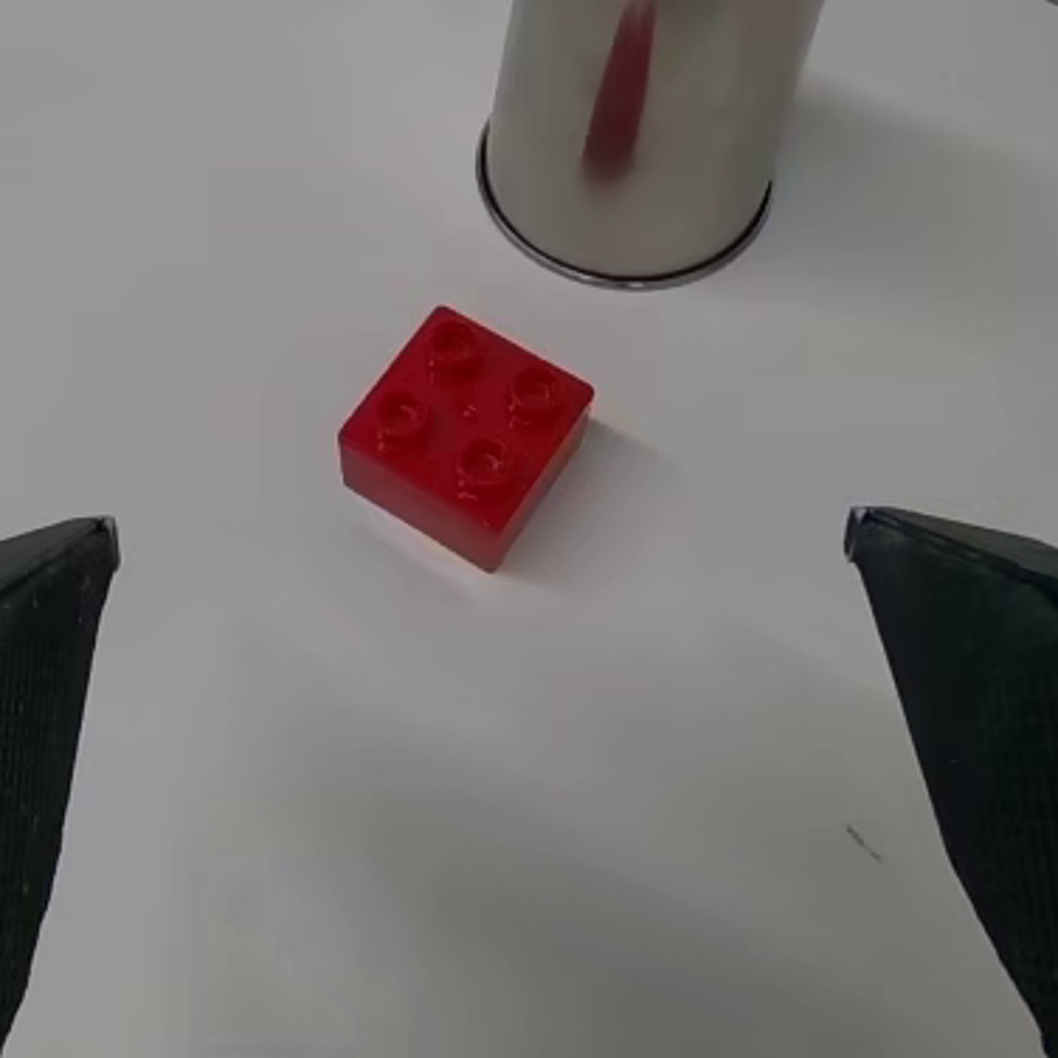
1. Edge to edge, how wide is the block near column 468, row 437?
34 millimeters
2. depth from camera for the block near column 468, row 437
183 millimeters
